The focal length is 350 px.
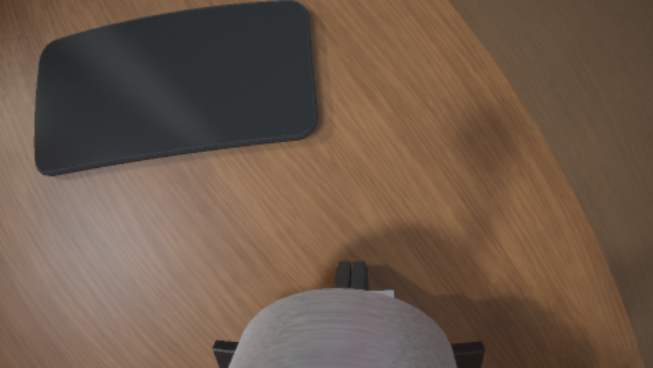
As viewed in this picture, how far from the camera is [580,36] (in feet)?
3.782

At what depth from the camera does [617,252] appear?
1.145 metres

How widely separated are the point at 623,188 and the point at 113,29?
5.712 ft

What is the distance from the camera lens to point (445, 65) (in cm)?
19.1

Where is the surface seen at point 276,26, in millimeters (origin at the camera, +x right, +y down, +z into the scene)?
(-27, -80, 168)

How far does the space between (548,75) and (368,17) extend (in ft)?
4.169

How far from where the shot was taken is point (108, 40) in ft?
0.506

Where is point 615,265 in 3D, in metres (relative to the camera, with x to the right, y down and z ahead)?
(1.250, 0.355, 1.141)

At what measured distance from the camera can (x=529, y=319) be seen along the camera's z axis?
0.195 meters

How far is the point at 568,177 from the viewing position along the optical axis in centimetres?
110.2

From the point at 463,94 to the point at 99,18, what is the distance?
22.0 centimetres

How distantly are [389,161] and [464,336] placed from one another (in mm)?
115

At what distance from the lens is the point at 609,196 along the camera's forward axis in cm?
114.2

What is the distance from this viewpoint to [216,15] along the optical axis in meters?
0.164
